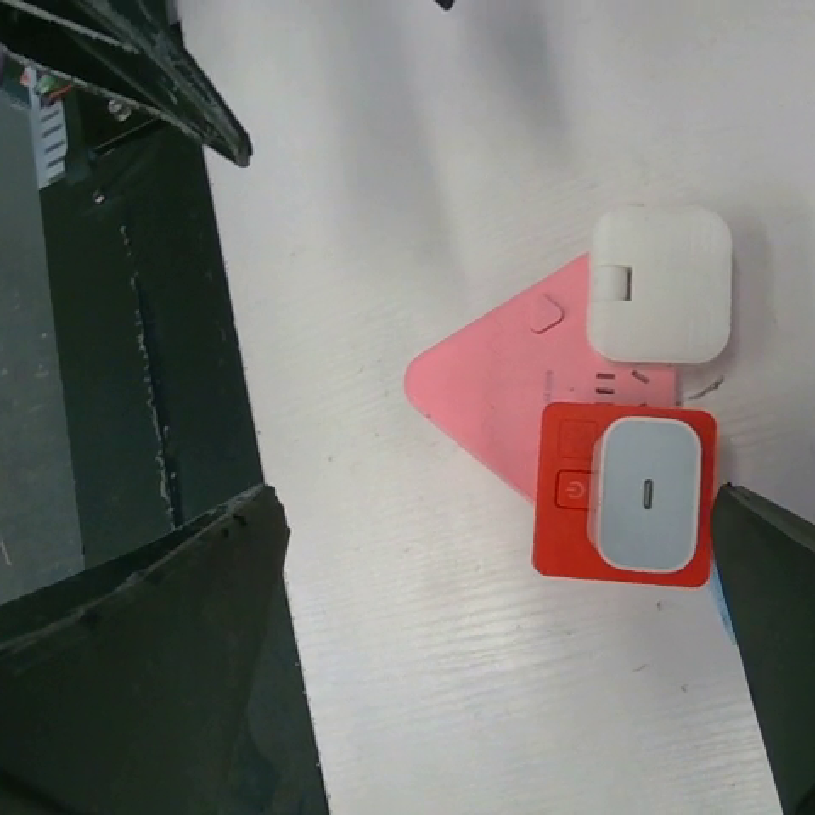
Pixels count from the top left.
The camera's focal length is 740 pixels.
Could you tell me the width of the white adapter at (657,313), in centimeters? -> About 5 cm.
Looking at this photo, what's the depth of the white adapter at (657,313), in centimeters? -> Estimated at 29 cm.
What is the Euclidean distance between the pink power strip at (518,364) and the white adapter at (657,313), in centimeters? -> approx 6 cm
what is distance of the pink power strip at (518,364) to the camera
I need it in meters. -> Maybe 0.31 m.
